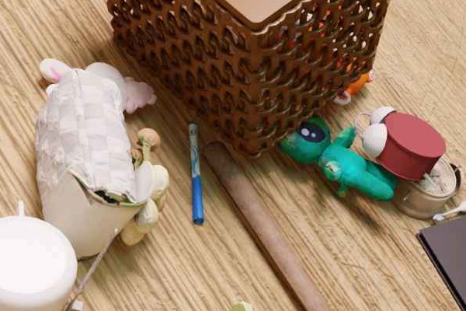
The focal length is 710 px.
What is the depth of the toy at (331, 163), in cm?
87.4
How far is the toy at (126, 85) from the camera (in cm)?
79.5
